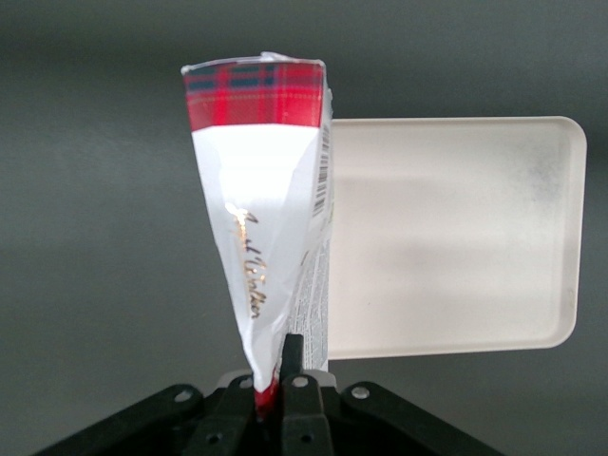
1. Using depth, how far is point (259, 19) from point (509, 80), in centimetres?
27.1
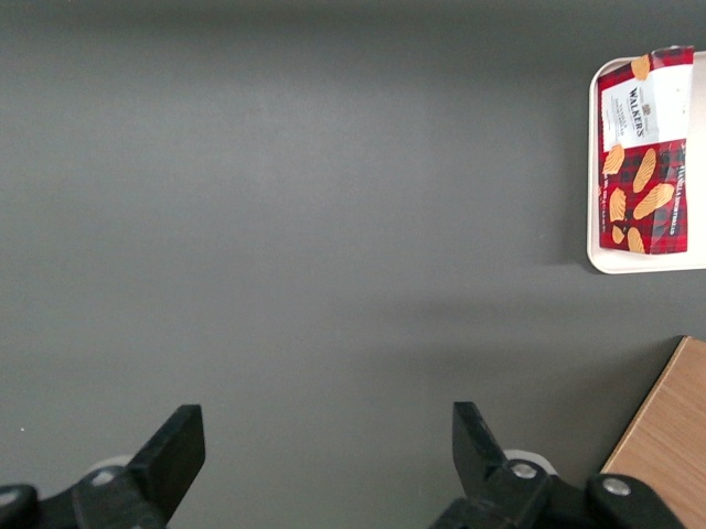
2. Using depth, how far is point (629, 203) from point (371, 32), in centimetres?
36.8
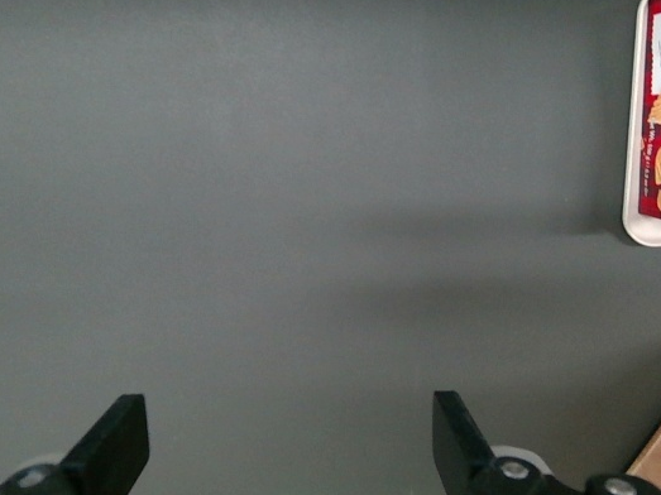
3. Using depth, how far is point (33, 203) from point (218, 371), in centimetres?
28.6
